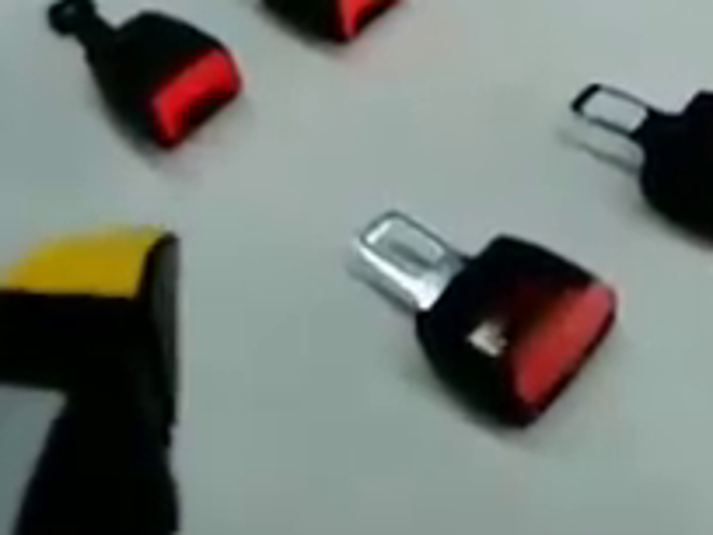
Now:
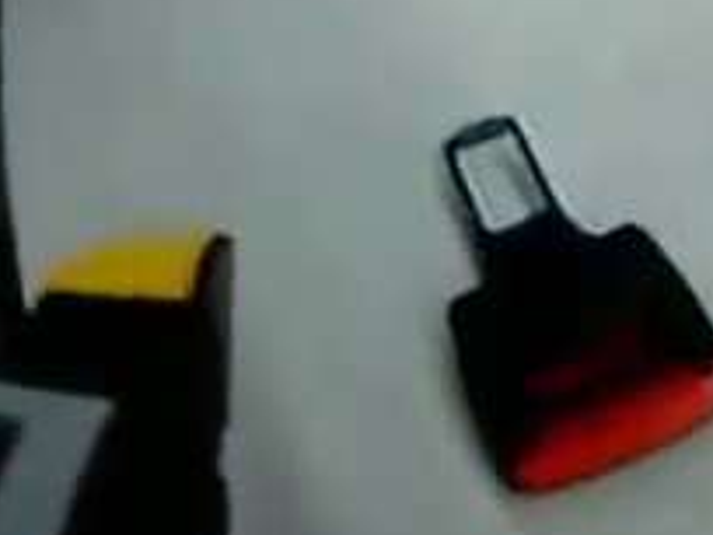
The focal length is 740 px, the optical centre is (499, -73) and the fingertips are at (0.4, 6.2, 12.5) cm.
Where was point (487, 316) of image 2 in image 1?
[440, 308]
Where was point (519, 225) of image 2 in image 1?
[427, 262]
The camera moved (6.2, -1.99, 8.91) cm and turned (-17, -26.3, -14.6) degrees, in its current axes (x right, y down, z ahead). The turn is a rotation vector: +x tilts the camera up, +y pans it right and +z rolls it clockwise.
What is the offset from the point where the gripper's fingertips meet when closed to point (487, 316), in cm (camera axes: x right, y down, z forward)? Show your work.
In image 1: (440, 308)
Lens distortion: too large to triangulate
Depth ≈ 13.3 cm
Right of the camera ≈ -0.2 cm
Down from the camera ≈ 7.7 cm
From the fingertips = (right, down, depth) − fingertips = (-0.2, 7.7, 13.3) − (0.4, 6.2, 12.5) = (-0.6, 1.5, 0.8) cm
Would closing now pinch that exact spot? maybe
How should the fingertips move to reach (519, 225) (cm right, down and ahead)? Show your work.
In image 1: (427, 262)
Lens distortion: too large to triangulate
Depth ≈ 15.6 cm
Right of the camera ≈ 0.4 cm
Down from the camera ≈ 6.7 cm
From the fingertips = (right, down, depth) − fingertips = (0.4, 6.7, 15.6) − (0.4, 6.2, 12.5) = (0.0, 0.5, 3.1) cm
Would closing now pinch that exact spot? no
